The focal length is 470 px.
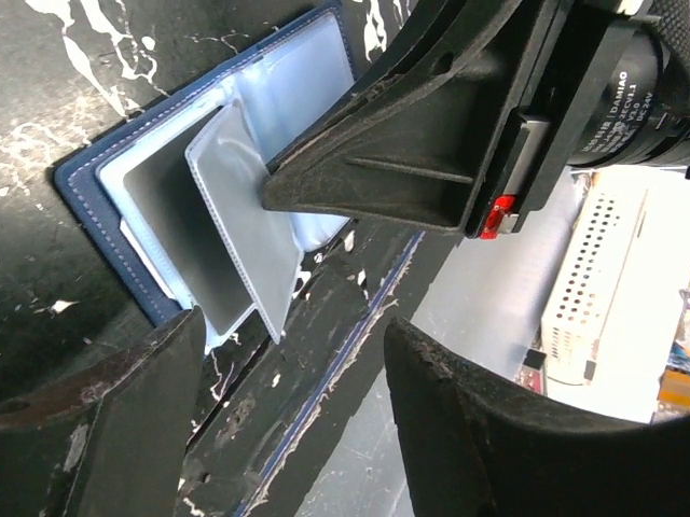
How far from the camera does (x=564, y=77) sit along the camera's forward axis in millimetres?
162

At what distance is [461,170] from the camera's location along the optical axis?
0.604ft

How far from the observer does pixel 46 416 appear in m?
0.062

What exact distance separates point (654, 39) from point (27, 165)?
8.57 inches

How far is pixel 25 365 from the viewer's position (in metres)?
0.147

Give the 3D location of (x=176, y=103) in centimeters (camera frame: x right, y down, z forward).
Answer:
(-6.3, -5.8, 17.0)

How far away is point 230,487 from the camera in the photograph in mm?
249

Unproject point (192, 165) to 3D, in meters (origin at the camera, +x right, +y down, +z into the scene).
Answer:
(-0.051, -0.031, 0.150)

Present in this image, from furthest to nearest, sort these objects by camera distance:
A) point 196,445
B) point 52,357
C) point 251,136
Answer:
point 196,445
point 251,136
point 52,357

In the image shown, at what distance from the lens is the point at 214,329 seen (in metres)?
0.209

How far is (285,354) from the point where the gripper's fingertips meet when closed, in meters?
0.123

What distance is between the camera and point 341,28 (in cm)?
23.8

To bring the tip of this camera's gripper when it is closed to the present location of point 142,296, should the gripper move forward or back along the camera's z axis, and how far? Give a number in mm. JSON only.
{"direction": "forward", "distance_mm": 27}

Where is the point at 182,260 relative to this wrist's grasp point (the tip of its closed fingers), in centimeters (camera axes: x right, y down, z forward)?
(-4.8, -1.8, 3.4)

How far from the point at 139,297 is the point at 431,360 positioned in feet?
0.402

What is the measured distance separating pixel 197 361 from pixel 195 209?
73 millimetres

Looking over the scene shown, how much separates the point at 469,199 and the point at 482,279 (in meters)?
0.331

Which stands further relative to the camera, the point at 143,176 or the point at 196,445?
the point at 196,445

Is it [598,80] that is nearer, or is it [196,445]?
[598,80]

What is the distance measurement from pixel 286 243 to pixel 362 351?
14.5 cm

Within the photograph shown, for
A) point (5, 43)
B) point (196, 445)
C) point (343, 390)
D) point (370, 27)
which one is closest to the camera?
point (5, 43)

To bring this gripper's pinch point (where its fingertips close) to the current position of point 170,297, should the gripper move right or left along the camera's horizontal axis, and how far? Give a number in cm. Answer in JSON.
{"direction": "left", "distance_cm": 5.4}

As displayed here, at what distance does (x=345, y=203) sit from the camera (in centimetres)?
19.0

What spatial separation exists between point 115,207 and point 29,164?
30 mm

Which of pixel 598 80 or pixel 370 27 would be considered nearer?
pixel 598 80

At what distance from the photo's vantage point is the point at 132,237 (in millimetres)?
164

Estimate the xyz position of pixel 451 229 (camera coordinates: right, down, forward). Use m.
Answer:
(0.043, -0.012, 0.195)
